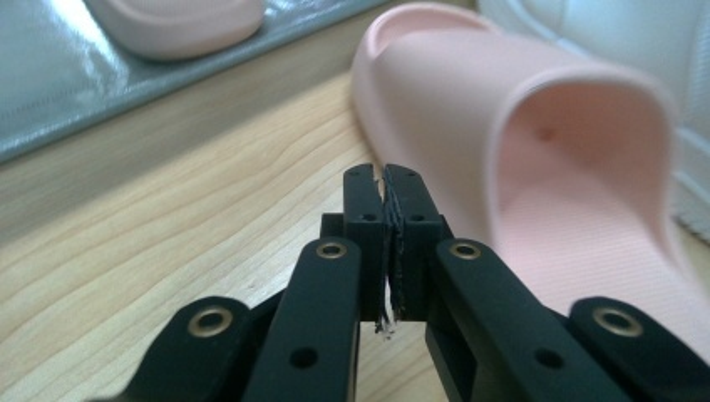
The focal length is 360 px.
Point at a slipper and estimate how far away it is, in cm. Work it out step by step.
Location: (168, 29)
Endpoints: (108, 30), (255, 30)
Size in pixels = 255 - 108 = 147 px
Physical size ≈ 8.0 cm
Depth = focal length · physical size / size in pixels = 360 · 8.0 / 147 = 19.6 cm
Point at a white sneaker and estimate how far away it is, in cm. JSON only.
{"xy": [648, 34], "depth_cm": 17.7}
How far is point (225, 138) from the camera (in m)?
0.192
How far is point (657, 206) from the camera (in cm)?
14.5
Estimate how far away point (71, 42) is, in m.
0.217
